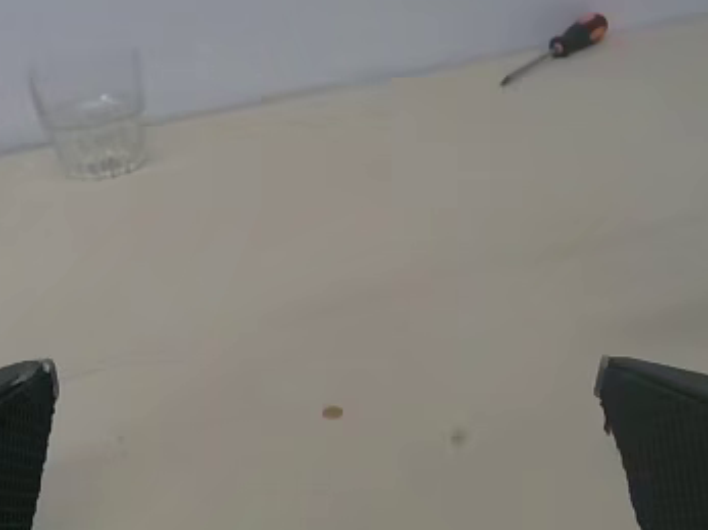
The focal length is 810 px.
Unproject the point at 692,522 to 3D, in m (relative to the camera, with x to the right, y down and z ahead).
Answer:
(0.035, 0.027, 0.086)

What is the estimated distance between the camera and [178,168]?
0.577m

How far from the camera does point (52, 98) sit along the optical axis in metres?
0.573

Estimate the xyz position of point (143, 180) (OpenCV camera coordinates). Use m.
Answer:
(-0.148, -0.060, 0.560)

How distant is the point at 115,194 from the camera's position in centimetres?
54.0

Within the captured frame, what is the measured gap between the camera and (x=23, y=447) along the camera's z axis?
86 millimetres

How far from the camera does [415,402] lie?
314 mm

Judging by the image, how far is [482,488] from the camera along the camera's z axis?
26.9cm

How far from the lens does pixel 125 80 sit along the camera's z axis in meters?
0.600

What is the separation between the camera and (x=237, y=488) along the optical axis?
0.899 ft

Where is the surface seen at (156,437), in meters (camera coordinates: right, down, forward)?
(-0.076, 0.066, 0.301)

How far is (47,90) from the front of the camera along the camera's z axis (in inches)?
22.84
